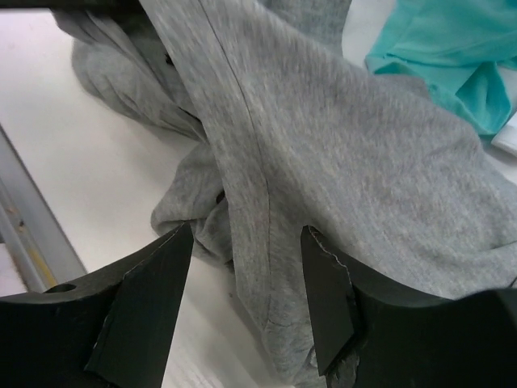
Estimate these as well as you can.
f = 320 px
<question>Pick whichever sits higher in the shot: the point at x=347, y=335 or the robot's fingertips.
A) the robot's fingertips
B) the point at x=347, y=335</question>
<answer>A</answer>
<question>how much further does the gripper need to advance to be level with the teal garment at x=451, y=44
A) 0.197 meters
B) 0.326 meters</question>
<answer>A</answer>
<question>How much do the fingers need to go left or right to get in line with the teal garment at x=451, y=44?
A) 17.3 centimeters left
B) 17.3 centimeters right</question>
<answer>B</answer>
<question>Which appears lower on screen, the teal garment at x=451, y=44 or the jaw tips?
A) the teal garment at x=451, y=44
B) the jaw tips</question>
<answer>B</answer>
